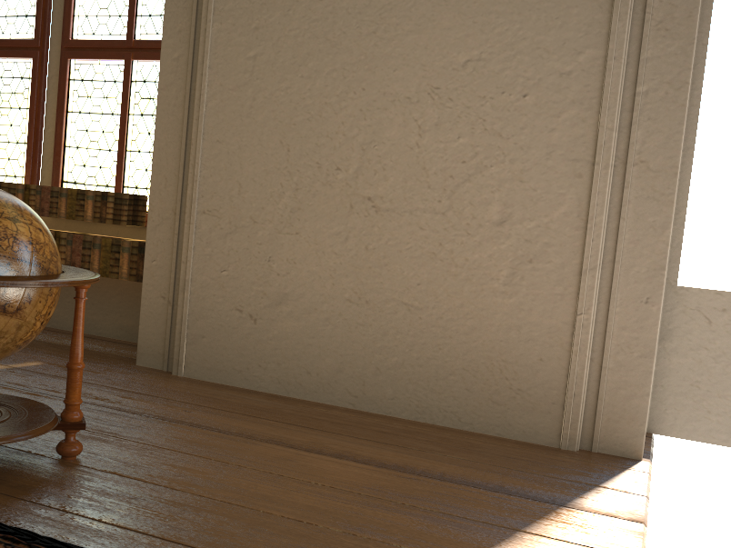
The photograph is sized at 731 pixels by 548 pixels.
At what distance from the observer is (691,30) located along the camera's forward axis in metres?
5.20

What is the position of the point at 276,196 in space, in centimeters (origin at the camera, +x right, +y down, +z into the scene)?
(-68, -59, 615)

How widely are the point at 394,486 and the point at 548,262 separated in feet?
6.56

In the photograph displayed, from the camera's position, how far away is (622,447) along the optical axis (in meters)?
5.40

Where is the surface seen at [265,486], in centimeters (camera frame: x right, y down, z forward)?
(-51, 108, 407)

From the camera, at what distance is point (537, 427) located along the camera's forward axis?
5.50 m

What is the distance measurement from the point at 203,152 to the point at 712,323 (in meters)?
4.08

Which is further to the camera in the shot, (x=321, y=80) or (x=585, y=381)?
(x=321, y=80)

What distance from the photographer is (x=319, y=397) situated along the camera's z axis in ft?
19.9

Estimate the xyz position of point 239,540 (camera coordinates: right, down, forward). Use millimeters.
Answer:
(-529, 1119, 3359)

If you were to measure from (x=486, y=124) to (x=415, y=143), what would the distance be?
524 mm

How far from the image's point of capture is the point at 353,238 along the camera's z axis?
594 cm

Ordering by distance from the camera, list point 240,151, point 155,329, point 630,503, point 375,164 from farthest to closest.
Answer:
point 155,329, point 240,151, point 375,164, point 630,503

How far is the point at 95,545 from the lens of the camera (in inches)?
124

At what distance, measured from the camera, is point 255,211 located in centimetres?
621

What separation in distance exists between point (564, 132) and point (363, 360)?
2.13 m

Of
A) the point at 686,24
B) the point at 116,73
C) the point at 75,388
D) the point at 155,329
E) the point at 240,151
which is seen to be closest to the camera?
the point at 75,388

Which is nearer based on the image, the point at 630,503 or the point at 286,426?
the point at 630,503

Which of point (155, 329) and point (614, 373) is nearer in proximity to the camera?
point (614, 373)

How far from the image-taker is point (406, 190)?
579 centimetres

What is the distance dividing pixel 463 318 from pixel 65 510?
305 cm

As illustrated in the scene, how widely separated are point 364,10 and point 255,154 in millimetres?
1335

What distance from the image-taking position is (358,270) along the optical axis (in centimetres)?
593
